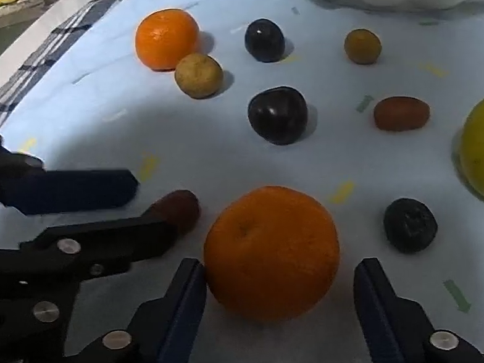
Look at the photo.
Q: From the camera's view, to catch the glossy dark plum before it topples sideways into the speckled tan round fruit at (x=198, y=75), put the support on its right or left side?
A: left
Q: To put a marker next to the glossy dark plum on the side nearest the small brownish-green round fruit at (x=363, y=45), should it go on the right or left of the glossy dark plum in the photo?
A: right
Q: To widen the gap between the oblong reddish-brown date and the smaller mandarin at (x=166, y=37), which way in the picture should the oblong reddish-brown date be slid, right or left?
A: right
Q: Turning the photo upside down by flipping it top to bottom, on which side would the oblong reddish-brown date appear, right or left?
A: right
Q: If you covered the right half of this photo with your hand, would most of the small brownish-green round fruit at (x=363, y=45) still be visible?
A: no
